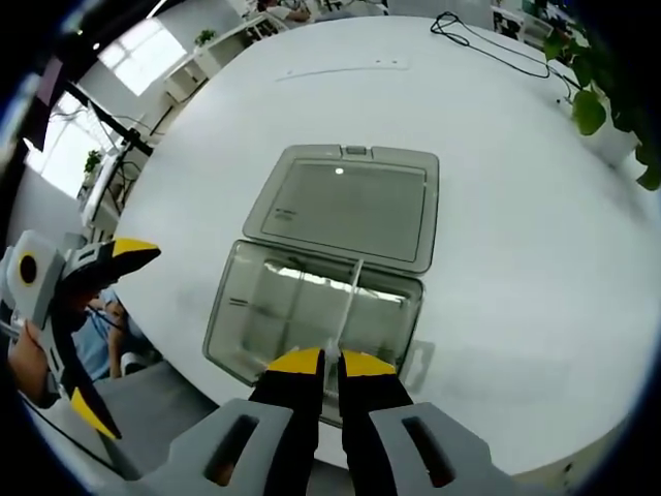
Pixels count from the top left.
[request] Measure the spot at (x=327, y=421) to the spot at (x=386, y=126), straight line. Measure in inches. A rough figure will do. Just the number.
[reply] 12
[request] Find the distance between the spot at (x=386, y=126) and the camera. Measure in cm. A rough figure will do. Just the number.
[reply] 24
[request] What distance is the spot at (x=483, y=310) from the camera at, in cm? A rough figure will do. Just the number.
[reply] 15
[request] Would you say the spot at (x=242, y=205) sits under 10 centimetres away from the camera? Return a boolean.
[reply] False
